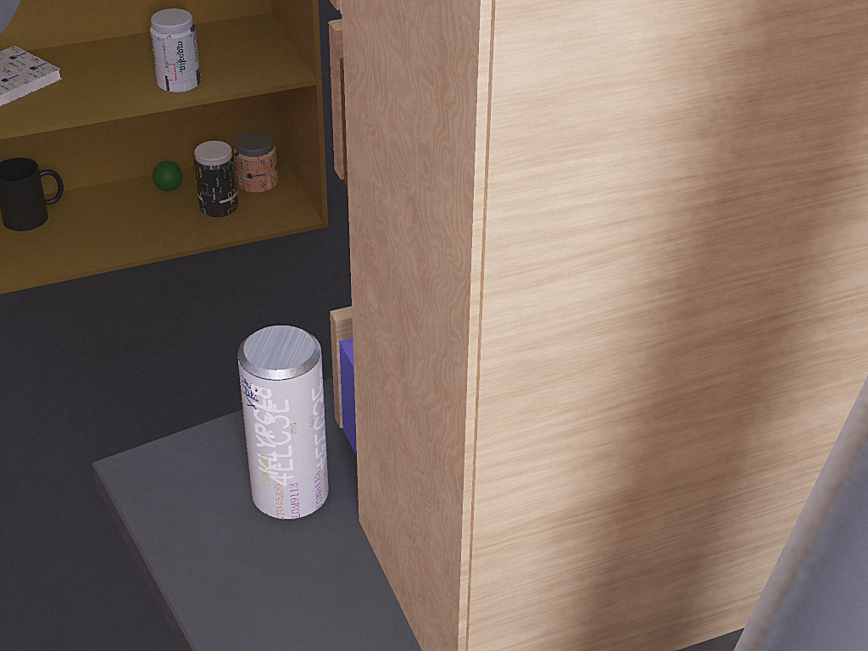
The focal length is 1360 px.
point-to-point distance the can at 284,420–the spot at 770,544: 31.0 centimeters.
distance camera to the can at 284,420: 86.8 centimeters.
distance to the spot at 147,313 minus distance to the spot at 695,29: 172.2 centimeters.
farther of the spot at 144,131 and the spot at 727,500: The spot at 144,131.
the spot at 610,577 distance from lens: 77.4 centimeters.
